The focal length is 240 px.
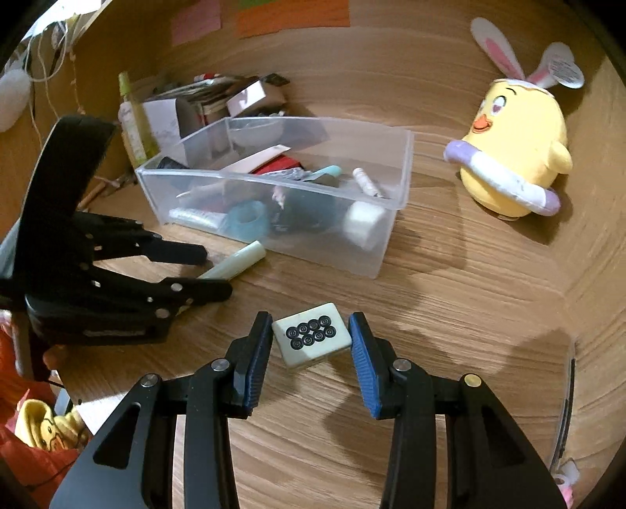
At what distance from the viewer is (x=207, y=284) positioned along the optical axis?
0.511ft

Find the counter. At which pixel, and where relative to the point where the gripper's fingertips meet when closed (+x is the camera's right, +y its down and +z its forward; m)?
[450,313], offset (0.106, 0.003, 0.027)

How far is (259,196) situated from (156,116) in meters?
0.323

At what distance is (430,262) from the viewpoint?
0.627ft

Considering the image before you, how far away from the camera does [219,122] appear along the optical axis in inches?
11.09

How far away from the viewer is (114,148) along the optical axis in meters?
0.368

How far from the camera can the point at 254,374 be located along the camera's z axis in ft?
0.256

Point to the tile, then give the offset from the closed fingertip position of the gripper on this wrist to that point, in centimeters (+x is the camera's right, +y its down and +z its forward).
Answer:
(312, 341), offset (0.1, 0.1, -2.1)

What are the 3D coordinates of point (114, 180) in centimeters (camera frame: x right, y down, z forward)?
(-43.3, -18.0, 38.9)

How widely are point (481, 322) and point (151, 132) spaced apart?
1.749 feet

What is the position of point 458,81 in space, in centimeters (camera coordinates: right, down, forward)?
(21.8, -26.0, 22.5)

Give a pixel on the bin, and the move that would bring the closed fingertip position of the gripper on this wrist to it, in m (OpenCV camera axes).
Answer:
[370,244], offset (0.041, -0.047, 0.030)

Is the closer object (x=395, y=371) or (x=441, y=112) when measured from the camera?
(x=395, y=371)

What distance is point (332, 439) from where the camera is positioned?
0.353 ft

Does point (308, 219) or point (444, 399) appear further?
point (308, 219)

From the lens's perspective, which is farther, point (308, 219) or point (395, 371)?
point (308, 219)

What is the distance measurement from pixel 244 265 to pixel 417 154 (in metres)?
0.327

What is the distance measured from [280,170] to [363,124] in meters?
0.108

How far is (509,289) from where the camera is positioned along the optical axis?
162mm

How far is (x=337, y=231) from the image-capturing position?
161 millimetres
